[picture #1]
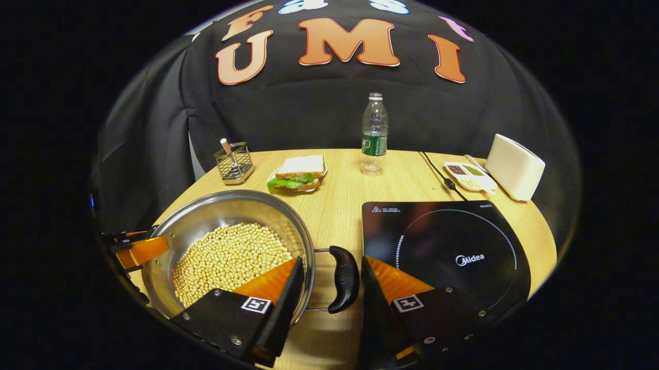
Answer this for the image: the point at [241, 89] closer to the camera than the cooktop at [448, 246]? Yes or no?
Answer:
No.
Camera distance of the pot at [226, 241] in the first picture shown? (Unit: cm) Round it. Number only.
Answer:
22
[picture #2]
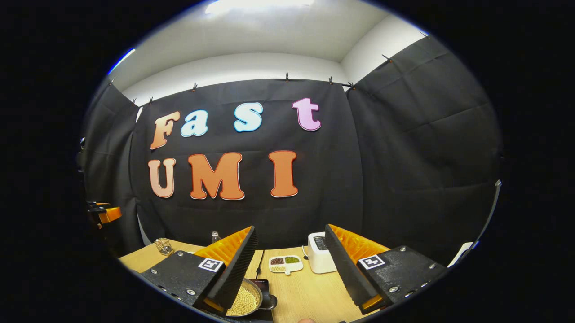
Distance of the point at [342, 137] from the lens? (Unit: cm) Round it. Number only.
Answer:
96
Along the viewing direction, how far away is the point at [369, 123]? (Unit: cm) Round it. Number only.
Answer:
90
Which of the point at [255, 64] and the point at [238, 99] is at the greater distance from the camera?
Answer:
point at [255, 64]
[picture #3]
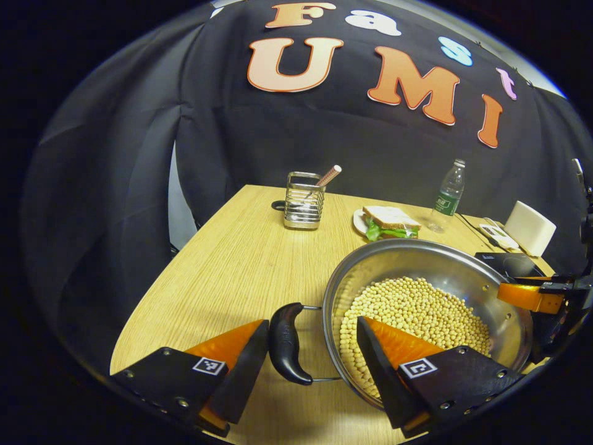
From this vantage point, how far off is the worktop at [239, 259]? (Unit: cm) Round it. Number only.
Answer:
28
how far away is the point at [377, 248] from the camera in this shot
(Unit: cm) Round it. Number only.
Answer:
21
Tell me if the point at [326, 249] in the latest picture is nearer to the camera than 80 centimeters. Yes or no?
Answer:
Yes.
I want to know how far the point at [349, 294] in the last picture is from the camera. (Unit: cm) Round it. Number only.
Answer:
20
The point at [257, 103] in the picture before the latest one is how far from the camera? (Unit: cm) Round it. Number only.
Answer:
90
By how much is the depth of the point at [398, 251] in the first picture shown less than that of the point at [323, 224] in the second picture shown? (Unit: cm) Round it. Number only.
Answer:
68
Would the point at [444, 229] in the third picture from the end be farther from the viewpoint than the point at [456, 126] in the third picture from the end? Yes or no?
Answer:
No.
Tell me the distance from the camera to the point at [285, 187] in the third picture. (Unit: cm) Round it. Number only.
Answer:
70
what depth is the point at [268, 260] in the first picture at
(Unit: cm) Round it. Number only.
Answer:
20
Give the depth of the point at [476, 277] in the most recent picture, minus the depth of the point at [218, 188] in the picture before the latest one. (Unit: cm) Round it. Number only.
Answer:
-60
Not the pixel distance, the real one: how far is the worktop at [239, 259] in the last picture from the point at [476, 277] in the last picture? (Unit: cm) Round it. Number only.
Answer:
35
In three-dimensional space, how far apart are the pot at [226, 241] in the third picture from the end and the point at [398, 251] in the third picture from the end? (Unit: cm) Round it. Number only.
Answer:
26
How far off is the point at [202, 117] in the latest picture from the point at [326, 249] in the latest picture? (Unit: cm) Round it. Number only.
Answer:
64
